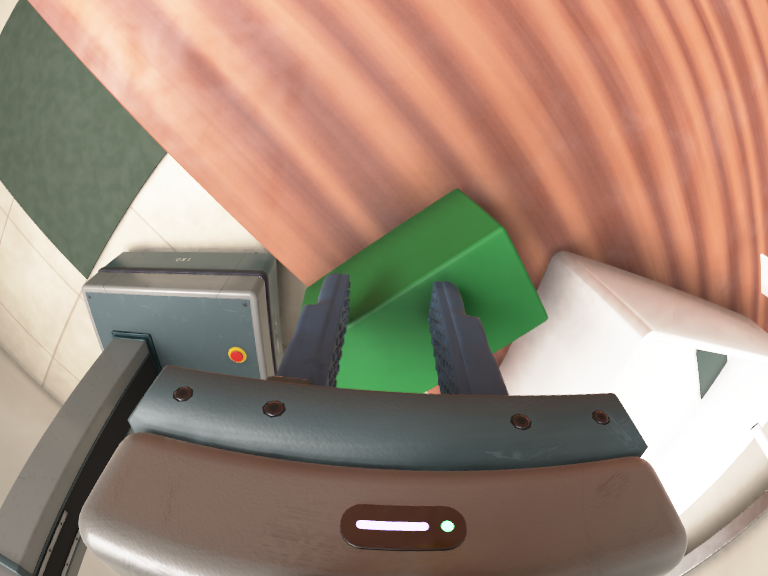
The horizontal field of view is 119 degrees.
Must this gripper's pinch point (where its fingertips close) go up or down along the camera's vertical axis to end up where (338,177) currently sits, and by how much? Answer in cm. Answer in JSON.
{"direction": "up", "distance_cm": 7.0}

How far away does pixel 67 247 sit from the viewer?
0.918m

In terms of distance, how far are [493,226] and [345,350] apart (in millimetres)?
89

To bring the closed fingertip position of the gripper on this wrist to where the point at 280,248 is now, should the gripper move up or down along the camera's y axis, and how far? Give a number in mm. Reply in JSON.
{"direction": "up", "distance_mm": 30}

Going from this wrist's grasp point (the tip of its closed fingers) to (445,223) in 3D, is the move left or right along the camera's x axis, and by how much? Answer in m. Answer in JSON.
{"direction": "right", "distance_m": 0.029}

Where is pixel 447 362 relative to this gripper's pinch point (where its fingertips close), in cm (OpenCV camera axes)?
(1.8, 2.0, -4.7)

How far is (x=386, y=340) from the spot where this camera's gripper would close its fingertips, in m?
0.022

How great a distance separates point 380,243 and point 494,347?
92 mm

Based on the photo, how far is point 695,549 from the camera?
58.0 cm

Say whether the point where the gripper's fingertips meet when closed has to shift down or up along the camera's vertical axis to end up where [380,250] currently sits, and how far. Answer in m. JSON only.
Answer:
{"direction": "up", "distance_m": 0.026}

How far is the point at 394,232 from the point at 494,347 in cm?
9.1

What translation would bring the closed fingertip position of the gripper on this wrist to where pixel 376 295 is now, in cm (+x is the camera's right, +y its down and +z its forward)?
(-0.6, -0.1, 0.8)

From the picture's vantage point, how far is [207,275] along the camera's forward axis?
32.65 inches

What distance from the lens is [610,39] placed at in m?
0.175

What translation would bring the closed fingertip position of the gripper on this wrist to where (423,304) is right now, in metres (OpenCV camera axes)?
(0.015, 0.003, 0.001)

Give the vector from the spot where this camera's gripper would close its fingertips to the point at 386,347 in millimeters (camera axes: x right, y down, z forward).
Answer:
(-2, 24, 11)

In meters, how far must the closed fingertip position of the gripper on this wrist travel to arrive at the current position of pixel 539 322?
0.078

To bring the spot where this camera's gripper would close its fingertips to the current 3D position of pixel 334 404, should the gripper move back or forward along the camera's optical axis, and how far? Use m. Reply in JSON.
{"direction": "back", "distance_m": 0.092}

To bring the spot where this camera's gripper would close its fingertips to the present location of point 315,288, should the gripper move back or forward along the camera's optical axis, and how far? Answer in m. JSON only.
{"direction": "forward", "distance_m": 0.067}

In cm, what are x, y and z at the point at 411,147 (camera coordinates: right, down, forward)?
(1.6, -8.3, 20.7)
